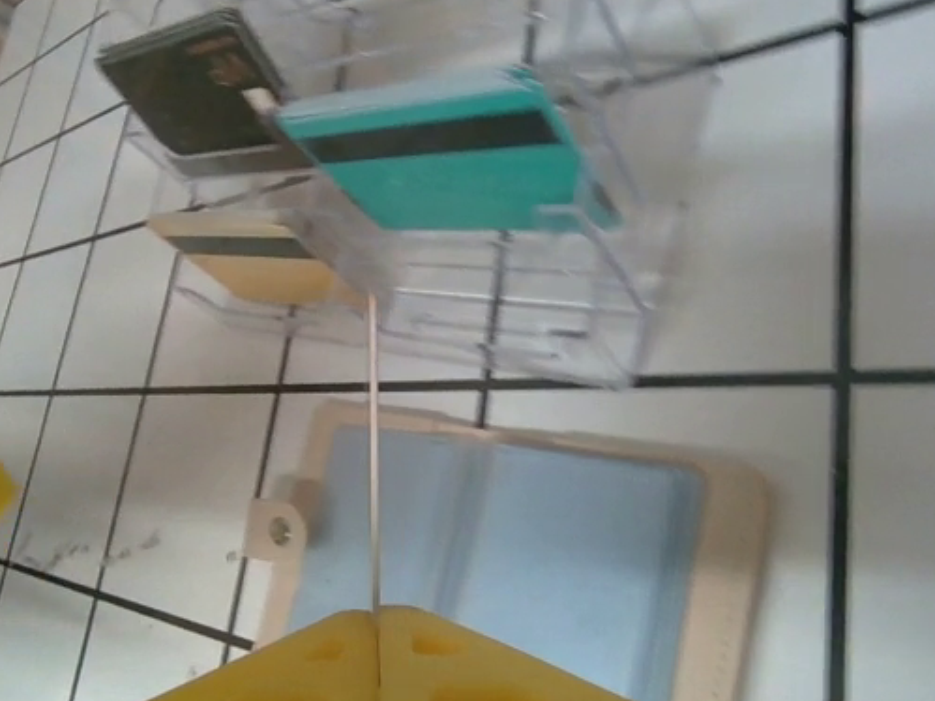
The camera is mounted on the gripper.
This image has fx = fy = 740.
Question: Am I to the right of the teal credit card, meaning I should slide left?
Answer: no

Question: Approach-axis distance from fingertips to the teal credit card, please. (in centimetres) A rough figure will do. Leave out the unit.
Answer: 13

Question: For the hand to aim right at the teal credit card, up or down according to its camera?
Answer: up

